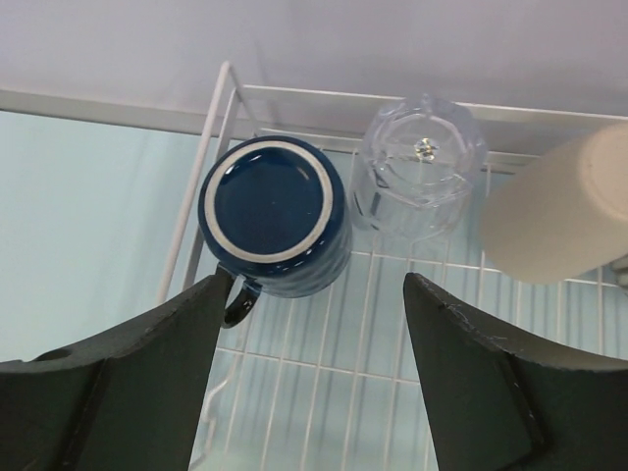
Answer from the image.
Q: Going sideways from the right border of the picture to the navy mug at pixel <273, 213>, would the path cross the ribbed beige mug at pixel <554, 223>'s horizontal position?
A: yes
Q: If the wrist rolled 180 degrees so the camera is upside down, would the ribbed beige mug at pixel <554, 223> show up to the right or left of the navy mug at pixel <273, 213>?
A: left
